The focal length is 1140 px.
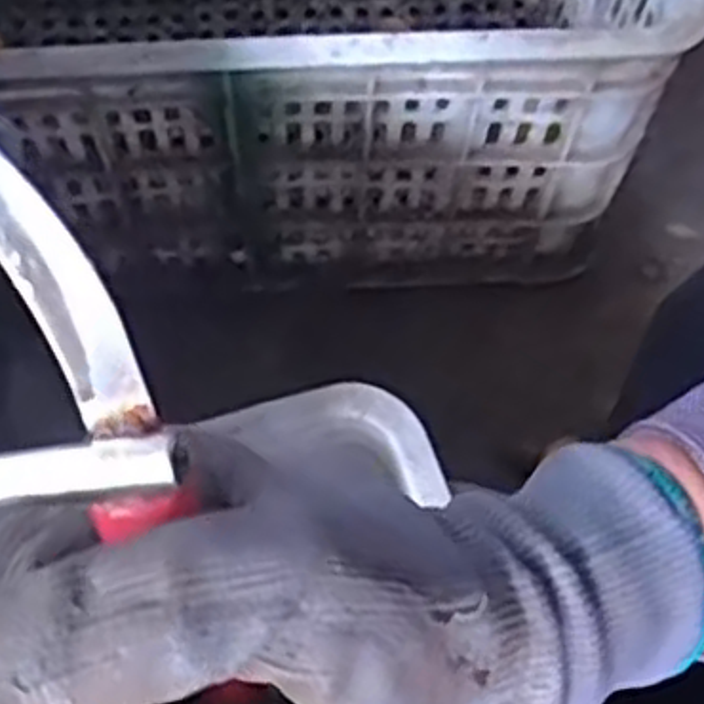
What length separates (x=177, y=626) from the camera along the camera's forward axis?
0.555ft

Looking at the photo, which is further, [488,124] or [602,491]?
[488,124]

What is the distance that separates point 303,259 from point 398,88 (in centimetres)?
20.1

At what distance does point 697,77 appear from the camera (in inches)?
36.80

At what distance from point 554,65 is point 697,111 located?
340 mm

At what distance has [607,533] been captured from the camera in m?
0.225

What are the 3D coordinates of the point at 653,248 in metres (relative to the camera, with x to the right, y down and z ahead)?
(0.226, -0.078, 0.866)

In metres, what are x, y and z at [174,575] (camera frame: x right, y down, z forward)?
(-0.027, 0.034, 0.172)

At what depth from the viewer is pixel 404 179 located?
751 millimetres

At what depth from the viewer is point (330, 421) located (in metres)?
0.514

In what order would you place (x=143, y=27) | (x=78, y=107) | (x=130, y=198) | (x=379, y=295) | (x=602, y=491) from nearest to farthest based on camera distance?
(x=602, y=491), (x=78, y=107), (x=130, y=198), (x=379, y=295), (x=143, y=27)

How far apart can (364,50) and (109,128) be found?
6.48 inches

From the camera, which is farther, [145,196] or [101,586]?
[145,196]

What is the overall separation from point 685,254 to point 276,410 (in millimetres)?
465

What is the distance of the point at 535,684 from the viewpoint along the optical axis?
210mm

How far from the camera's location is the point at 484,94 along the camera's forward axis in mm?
649

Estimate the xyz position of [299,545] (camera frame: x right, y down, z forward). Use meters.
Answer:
(-0.008, 0.031, 0.183)

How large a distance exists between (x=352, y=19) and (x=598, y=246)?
0.938 feet

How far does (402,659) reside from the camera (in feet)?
0.613

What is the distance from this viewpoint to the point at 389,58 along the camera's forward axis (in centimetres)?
61.1

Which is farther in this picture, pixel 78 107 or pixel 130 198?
pixel 130 198

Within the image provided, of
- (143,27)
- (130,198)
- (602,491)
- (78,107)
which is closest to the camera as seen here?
(602,491)

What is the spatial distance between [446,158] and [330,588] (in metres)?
0.571
